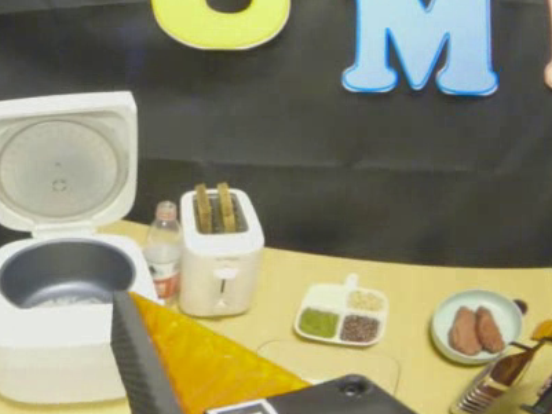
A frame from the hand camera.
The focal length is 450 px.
Please tell me whether the spot at (72, 351) or the spot at (311, 270) is farther from the camera.
=> spot at (311, 270)
Please tell me whether the spot at (375, 256) or the spot at (117, 25) is farther from the camera.
=> spot at (375, 256)
how far between the spot at (326, 30) and the spot at (117, 25)
(in cm)
=> 48.9
How far back from the lens is the spot at (101, 37) (cm)?
=> 90.5
Depth reading at the spot at (125, 24) (cm)?
=> 88.8
From this vantage point, how far off is the spot at (326, 30) (cm)?
=> 87.5
What's the distance between the spot at (101, 37) and the spot at (125, 24) (cm)?
=> 7.7
